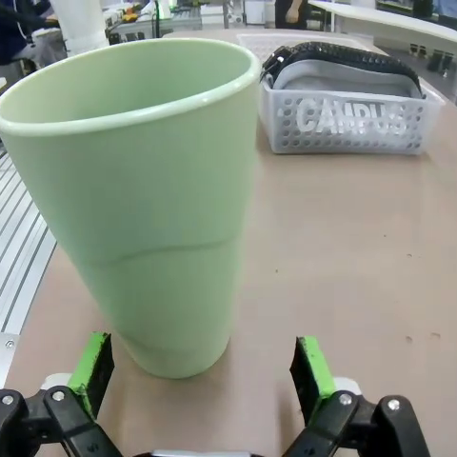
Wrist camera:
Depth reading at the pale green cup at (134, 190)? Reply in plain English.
3.3in.

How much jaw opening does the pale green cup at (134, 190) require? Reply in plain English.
My estimate is 2.7in.

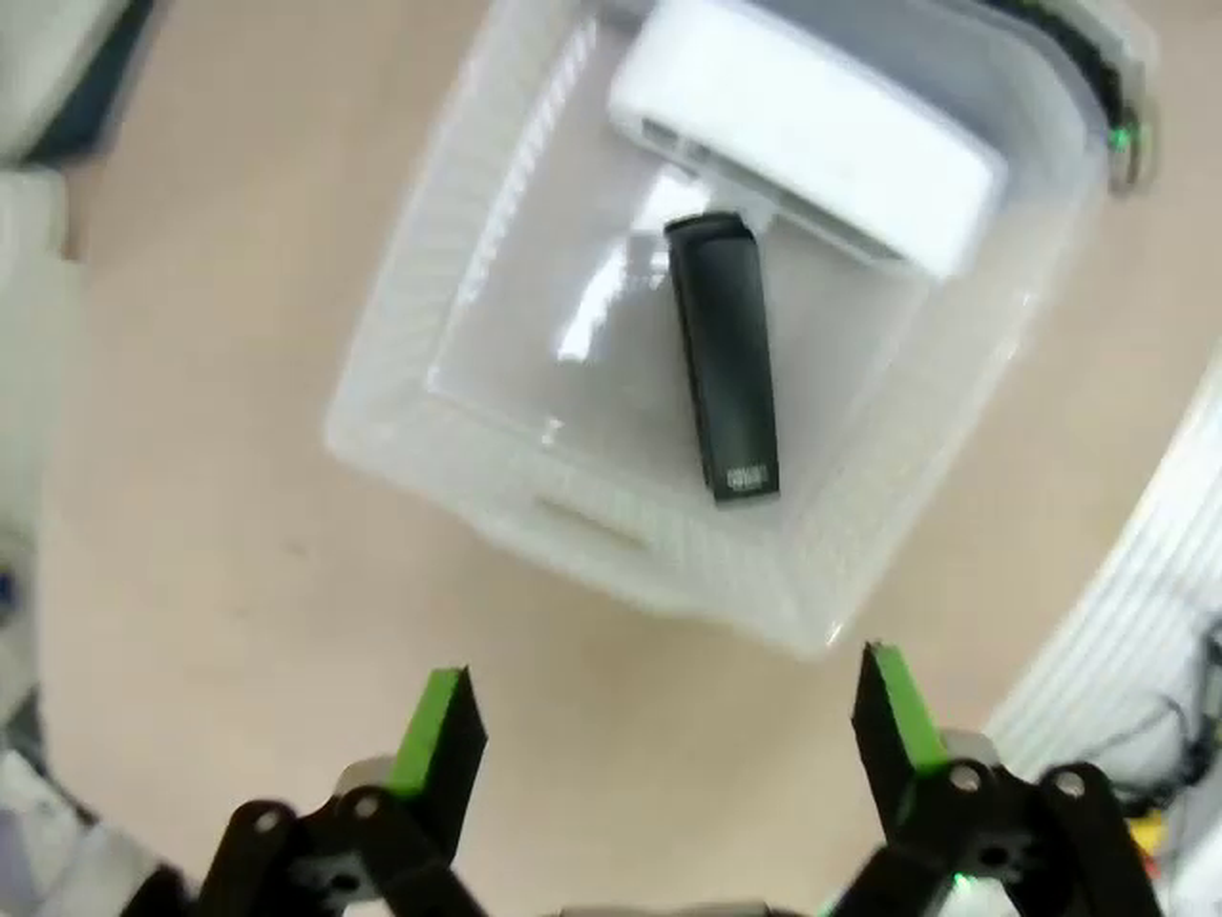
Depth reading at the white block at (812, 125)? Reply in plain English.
8.0in.

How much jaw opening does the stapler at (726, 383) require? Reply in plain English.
My estimate is 1.3in.

